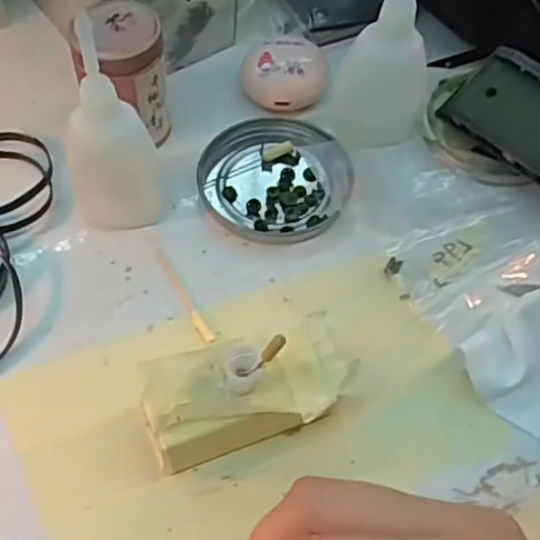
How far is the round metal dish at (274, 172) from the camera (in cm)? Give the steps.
Edges: (195, 177), (353, 177)
Real size ≈ 8.3 cm
Size in pixels = 353 - 195 = 158 px
Focal length ≈ 670 px
Depth = focal length * real size / size in pixels = 670 * 8.3 / 158 = 35.2 cm
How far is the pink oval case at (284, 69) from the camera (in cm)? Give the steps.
Edges: (240, 73), (328, 73)
Real size ≈ 4.9 cm
Size in pixels = 328 - 240 = 88 px
Depth = focal length * real size / size in pixels = 670 * 4.9 / 88 = 37.3 cm
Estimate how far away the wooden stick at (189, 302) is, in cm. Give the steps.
Edges: (156, 252), (212, 342)
Real size ≈ 5.0 cm
Size in pixels = sqrt((212 - 156)^2 + (342 - 252)^2) = 106 px
Depth = focal length * real size / size in pixels = 670 * 5.0 / 106 = 31.6 cm
